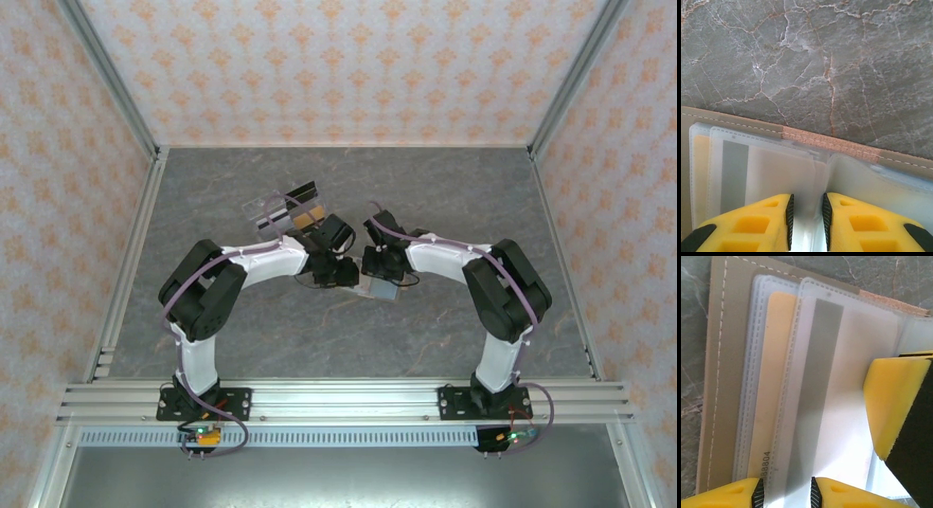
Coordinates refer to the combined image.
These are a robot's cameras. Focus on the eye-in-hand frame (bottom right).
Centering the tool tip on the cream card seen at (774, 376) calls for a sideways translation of 5 millimeters left.
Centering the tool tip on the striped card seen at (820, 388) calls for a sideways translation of 13 millimeters right.
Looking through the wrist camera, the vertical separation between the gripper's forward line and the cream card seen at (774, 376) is 41 millimeters up.
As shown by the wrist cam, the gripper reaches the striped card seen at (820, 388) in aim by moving up.
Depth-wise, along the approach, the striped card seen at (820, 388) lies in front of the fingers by 20 millimeters.
